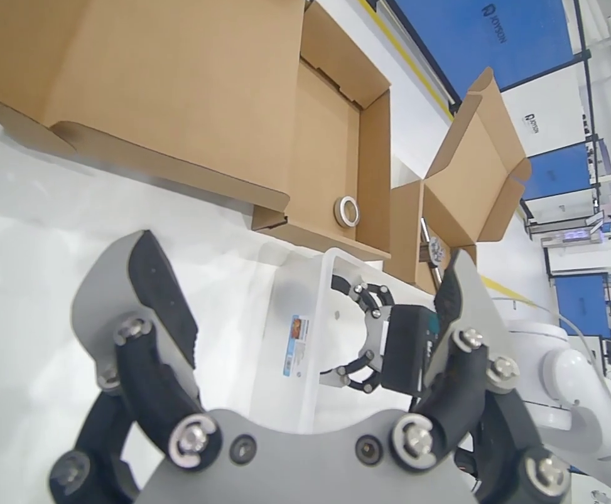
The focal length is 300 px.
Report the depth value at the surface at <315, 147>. It's roughly 46 cm from the lens.
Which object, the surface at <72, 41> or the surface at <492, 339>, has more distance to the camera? The surface at <72, 41> is farther.
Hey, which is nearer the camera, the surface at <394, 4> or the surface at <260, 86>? Should be the surface at <260, 86>.
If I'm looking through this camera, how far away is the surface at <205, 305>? It's 31 cm away.
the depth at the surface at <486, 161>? 67 cm from the camera.
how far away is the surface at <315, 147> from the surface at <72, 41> They're about 32 cm apart.
